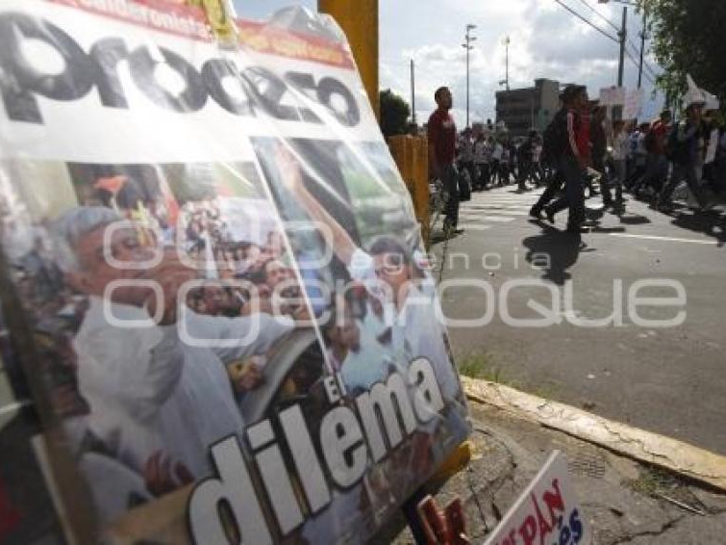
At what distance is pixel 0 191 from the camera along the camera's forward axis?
3.35 feet

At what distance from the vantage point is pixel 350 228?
1.72 meters

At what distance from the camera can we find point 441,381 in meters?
1.85

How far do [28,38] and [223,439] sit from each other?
2.62ft

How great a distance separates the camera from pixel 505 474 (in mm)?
2369

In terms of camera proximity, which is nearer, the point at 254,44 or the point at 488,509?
the point at 254,44

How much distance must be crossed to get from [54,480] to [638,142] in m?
15.3

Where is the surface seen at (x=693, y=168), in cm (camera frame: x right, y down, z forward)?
(496, -157, 955)

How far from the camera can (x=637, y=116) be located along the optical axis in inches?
776

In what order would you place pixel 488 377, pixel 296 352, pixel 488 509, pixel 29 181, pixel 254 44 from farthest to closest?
1. pixel 488 377
2. pixel 488 509
3. pixel 254 44
4. pixel 296 352
5. pixel 29 181

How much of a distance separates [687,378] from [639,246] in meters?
4.04

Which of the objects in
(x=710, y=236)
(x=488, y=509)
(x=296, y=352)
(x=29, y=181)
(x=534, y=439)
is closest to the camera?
(x=29, y=181)

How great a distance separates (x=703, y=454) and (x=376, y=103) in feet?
6.34

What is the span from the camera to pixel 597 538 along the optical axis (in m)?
2.13

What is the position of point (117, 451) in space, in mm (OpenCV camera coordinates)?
(-397, 289, 1048)

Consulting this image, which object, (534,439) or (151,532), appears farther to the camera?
(534,439)

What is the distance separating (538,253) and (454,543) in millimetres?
5451

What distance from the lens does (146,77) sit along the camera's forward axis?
1348mm

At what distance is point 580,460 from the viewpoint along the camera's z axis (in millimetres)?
2566

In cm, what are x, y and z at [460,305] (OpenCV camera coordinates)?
(76, 26, 501)

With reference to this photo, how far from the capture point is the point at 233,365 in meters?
1.26

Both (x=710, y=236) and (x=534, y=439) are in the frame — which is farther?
(x=710, y=236)

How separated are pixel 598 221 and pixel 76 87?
28.5ft
